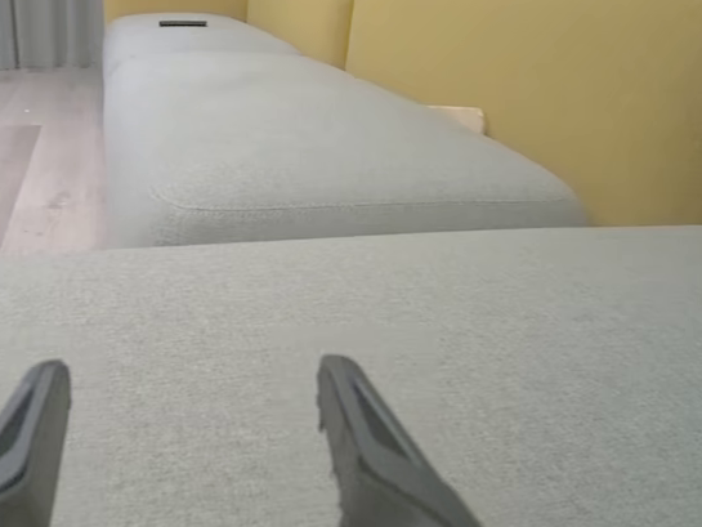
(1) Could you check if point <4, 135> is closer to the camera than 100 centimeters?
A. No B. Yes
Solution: A. No
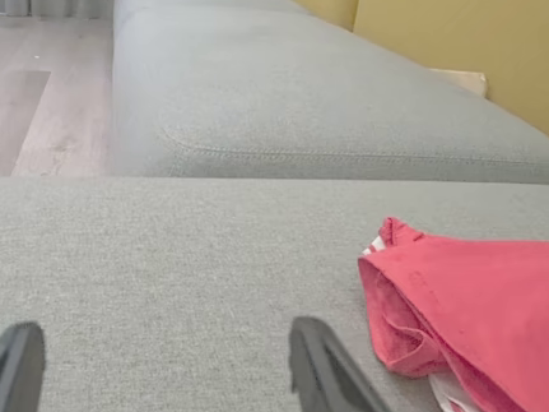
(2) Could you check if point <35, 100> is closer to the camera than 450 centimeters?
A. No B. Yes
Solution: B. Yes
